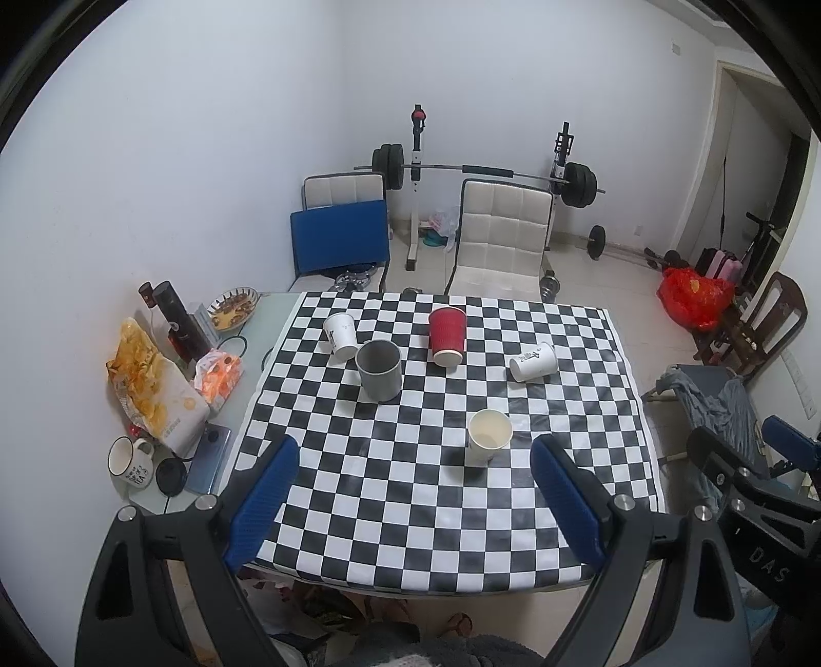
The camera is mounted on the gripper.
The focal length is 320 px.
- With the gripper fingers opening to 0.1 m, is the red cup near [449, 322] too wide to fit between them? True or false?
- False.
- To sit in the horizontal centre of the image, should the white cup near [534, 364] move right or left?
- Left.
